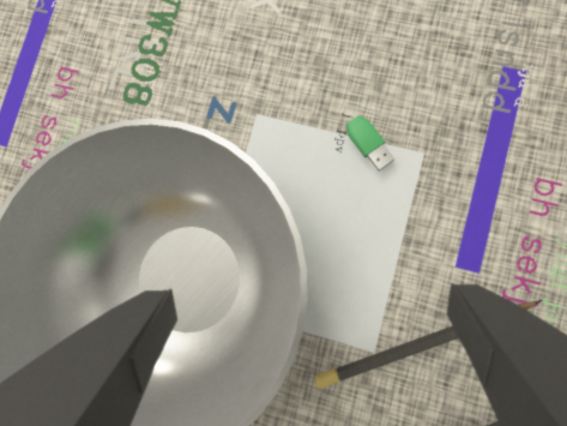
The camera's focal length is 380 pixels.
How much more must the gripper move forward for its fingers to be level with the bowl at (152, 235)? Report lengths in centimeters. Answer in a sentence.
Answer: Ignoring sideways offset, the bowl at (152, 235) is ahead of the fingertips along the tool axis by 12.1 cm.
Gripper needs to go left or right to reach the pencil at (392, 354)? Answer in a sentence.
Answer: To grasp the pencil at (392, 354), the jaws have to slide right.
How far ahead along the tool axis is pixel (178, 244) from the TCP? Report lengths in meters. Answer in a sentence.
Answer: Projected onto the approach axis, the distance from the fingertips to pixel (178, 244) comes to 0.118 m.
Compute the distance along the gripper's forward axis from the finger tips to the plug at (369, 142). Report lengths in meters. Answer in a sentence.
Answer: Moving straight along its axis, the tool tip reaches the level of the plug at (369, 142) after 0.133 m.
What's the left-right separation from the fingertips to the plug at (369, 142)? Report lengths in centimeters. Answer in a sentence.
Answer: Compared with the fingertips, the plug at (369, 142) sits off to the side by 3.7 cm to the right.
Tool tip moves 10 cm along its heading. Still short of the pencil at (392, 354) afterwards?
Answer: No
